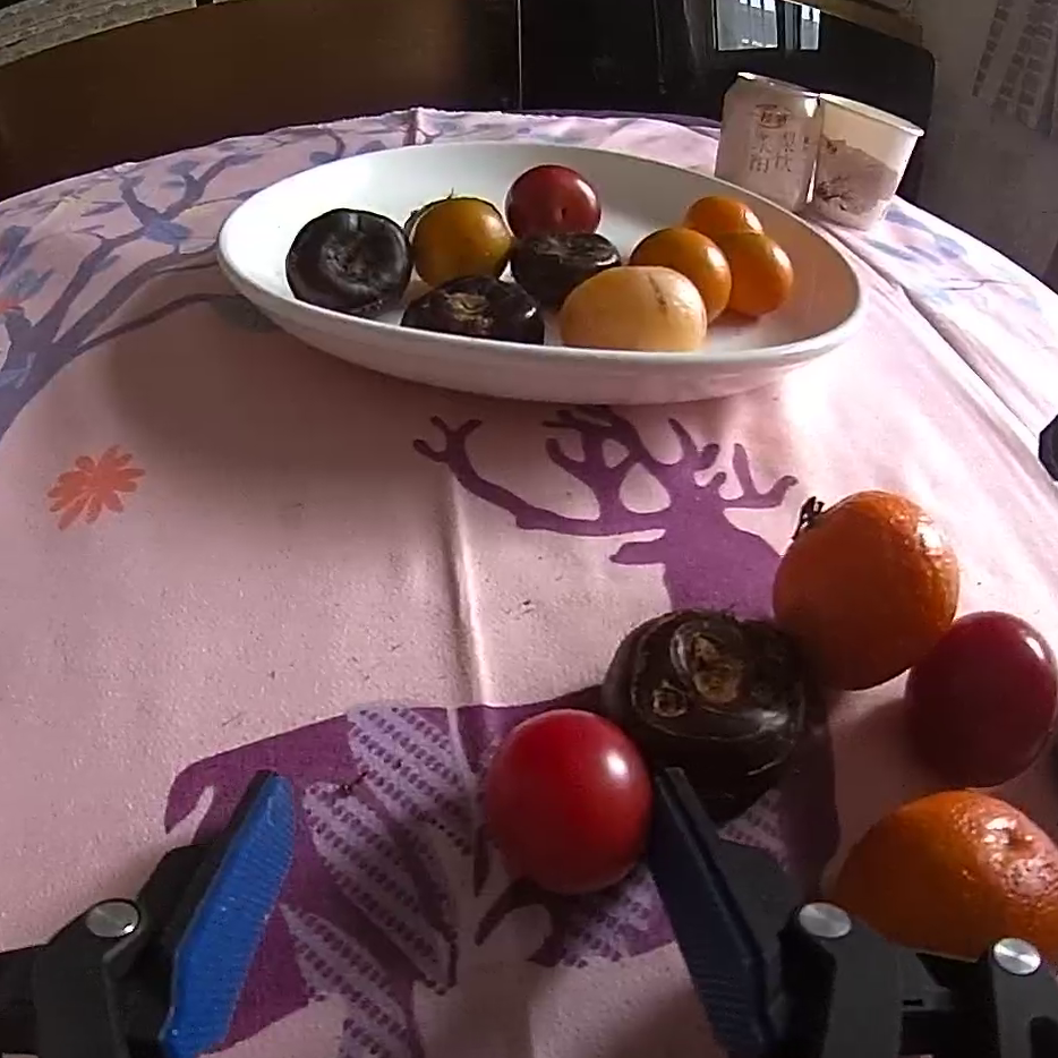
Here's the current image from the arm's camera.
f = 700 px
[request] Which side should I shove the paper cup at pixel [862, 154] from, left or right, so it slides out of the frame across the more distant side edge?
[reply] right
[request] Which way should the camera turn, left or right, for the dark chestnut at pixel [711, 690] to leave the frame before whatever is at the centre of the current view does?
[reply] left
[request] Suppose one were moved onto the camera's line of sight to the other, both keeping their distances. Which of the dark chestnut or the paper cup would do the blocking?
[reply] the dark chestnut
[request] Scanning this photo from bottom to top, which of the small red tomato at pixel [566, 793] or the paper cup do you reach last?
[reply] the paper cup
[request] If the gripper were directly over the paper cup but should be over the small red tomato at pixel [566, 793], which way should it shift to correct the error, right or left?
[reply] left
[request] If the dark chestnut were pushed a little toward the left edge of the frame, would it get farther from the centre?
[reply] no
